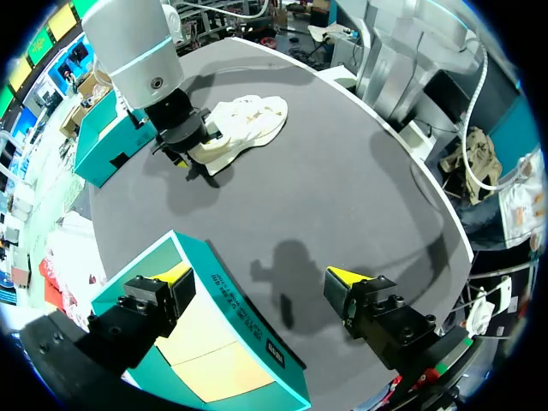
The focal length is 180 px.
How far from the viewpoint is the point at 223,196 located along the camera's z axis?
40.7cm

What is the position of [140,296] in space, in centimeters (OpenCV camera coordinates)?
(-5.7, 4.2, 6.0)

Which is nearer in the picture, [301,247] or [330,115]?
[301,247]

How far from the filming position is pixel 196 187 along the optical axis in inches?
16.44

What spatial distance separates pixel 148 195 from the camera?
0.421 meters

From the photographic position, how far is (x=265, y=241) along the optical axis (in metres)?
0.371

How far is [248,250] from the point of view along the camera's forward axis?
36.6 cm

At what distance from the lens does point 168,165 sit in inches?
17.56

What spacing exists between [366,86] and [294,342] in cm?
104.2

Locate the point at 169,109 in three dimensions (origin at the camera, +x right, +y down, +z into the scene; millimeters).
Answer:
(-145, -143, 217)

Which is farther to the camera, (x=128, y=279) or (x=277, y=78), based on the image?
(x=277, y=78)

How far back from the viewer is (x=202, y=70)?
607 millimetres

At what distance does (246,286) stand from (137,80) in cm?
39.6

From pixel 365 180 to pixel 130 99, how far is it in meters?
0.498

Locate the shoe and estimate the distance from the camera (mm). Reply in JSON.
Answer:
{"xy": [244, 124], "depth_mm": 368}

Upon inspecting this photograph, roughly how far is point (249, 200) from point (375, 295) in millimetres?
350

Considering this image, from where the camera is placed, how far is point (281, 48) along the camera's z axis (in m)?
2.052

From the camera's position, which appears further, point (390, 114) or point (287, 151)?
point (390, 114)
